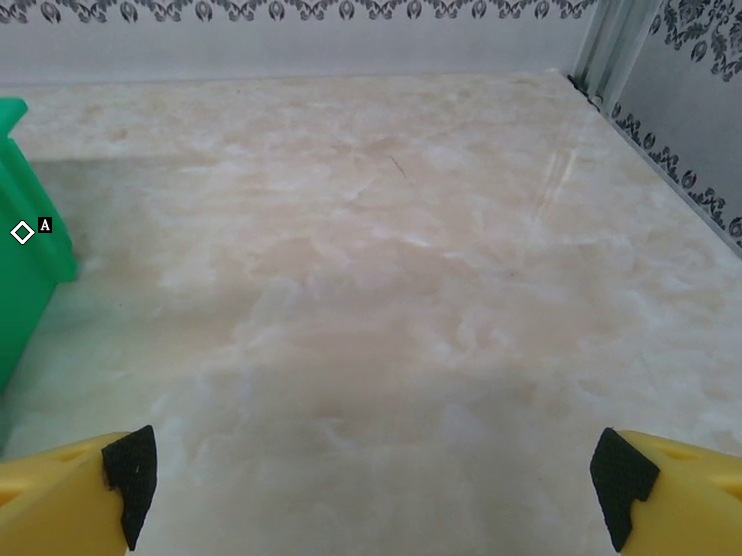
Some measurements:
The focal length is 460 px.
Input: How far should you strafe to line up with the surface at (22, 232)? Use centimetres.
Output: Left by 14.9cm
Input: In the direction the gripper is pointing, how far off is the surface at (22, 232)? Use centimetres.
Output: Approx. 11.5cm
